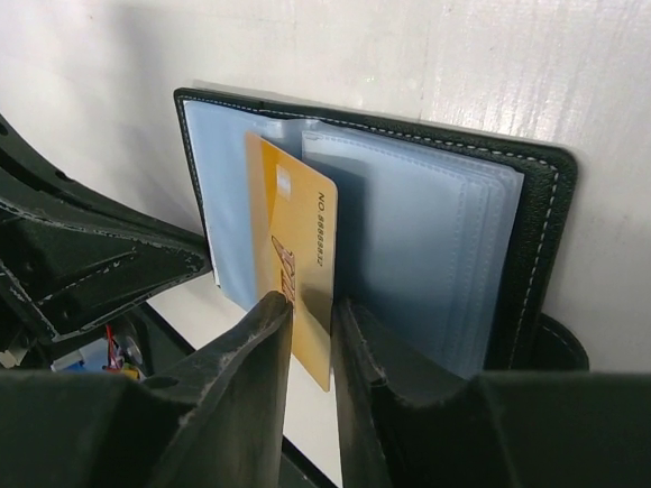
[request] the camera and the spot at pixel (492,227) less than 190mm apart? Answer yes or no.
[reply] yes
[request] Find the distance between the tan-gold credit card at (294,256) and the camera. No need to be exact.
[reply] 144mm
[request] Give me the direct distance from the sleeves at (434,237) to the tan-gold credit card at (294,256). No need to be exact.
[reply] 50mm
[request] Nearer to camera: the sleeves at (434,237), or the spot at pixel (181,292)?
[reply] the sleeves at (434,237)
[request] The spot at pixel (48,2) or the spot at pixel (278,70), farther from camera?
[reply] the spot at pixel (48,2)
